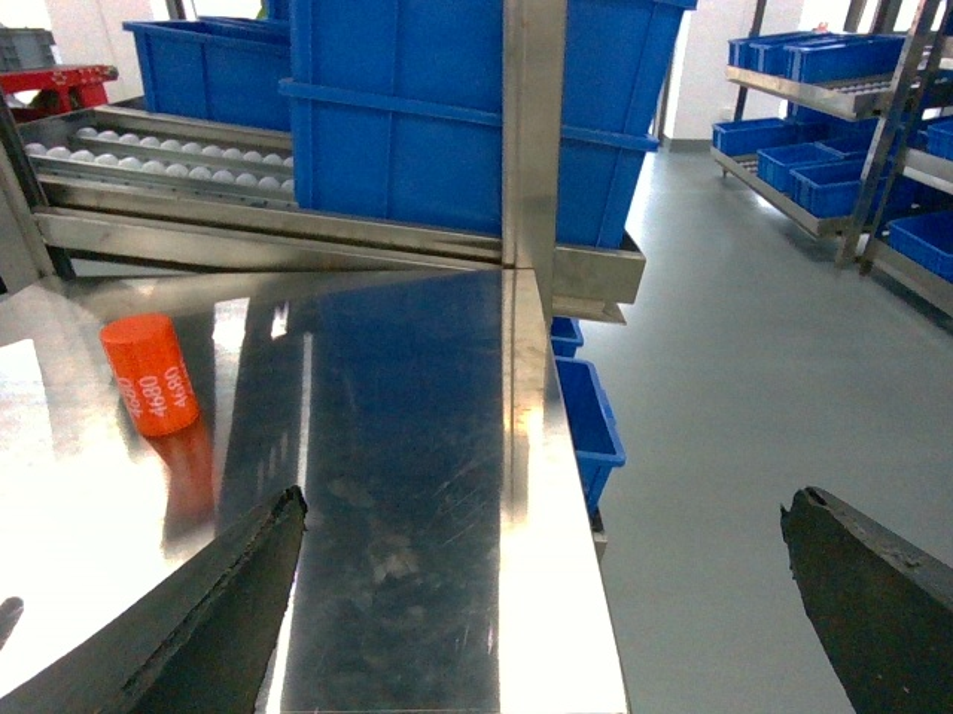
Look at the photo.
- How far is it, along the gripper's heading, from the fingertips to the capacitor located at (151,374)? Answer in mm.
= 288
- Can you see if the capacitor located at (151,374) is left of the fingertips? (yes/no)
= Yes
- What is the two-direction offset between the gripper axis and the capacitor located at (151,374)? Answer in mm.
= left 259, down 147
